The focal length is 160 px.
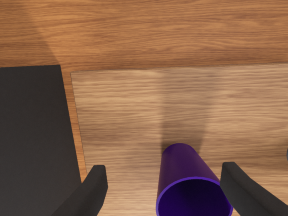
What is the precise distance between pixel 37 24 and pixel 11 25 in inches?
5.00

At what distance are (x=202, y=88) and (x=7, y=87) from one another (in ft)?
1.98

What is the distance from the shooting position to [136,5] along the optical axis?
2.471ft

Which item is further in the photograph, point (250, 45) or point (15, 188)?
point (250, 45)

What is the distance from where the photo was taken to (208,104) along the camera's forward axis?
0.26 m

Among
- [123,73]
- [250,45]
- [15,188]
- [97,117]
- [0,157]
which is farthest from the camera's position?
[250,45]

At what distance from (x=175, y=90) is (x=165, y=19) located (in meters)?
0.65

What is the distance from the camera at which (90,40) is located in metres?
0.80

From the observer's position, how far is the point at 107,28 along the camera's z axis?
2.578 feet

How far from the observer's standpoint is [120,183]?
0.994 feet

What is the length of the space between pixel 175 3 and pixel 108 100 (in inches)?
27.71

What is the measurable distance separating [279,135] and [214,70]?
15.7 centimetres

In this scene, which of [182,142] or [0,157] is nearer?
[182,142]

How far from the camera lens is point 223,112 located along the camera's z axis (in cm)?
25.8

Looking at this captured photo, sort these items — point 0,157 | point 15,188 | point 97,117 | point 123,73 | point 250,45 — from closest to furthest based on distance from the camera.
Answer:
1. point 123,73
2. point 97,117
3. point 0,157
4. point 15,188
5. point 250,45

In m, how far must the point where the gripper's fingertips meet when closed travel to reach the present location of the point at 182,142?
0.16

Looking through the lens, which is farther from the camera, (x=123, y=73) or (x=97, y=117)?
(x=97, y=117)

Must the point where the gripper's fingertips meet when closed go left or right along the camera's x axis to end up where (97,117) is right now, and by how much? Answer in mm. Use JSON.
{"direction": "left", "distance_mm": 90}

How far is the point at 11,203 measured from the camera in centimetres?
52.8

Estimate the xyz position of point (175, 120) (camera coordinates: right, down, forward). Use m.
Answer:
(0.050, 0.020, 0.264)

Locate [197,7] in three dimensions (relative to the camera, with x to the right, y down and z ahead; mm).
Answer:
(248, -463, 747)

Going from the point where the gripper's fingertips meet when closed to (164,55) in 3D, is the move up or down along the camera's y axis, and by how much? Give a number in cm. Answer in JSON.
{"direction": "up", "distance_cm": 31.7}

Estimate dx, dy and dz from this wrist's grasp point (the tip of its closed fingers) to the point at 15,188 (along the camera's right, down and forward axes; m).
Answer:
(-0.447, 0.218, 0.420)

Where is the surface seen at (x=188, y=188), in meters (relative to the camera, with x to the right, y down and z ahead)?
(0.071, 0.129, 0.258)

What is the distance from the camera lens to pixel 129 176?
0.30m

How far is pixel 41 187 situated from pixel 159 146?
2.139 ft

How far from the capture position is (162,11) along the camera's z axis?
75.6 centimetres
